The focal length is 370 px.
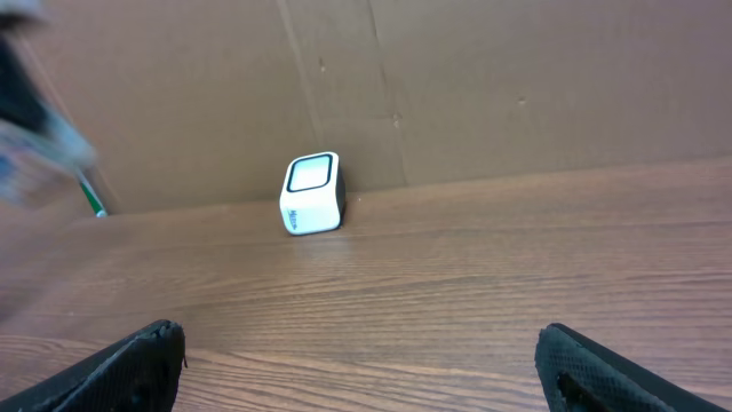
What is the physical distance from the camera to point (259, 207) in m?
0.743

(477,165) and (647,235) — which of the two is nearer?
(647,235)

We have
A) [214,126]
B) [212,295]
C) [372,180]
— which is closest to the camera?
[212,295]

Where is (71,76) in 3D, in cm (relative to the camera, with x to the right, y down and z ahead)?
(-62.9, -27.7, 79.4)

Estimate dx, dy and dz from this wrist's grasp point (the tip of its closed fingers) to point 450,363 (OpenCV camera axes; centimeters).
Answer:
(7.3, 9.7, 21.2)

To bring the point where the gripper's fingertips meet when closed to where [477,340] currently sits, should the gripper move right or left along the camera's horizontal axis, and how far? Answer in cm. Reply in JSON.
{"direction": "right", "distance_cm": 10.1}

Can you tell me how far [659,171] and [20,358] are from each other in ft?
2.858

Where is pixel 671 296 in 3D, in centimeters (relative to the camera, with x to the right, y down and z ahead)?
(26.6, 8.0, 31.6)

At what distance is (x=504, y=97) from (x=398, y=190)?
227 millimetres

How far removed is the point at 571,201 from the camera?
0.489 metres

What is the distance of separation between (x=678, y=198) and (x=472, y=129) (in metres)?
0.275

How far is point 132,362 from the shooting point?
0.075m

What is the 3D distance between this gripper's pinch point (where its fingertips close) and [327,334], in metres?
0.294

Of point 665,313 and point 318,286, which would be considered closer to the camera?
point 665,313

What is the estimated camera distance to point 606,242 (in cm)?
40.1

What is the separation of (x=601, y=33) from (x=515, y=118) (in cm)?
14.7

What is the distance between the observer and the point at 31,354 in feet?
1.512

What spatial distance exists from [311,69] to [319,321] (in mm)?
418

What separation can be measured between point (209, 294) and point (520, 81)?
0.526 m

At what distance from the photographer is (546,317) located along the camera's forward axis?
0.328 meters

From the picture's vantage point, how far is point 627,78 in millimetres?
495

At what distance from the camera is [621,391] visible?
6.5 cm

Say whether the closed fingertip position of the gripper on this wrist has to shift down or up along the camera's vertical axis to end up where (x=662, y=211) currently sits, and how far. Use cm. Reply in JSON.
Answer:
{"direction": "up", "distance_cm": 2.7}

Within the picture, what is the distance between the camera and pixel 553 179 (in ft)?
1.844

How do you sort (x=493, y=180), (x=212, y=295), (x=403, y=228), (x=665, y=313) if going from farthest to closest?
(x=493, y=180) → (x=403, y=228) → (x=212, y=295) → (x=665, y=313)

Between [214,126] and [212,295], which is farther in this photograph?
[214,126]

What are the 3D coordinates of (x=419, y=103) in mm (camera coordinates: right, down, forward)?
(90, -162, 594)
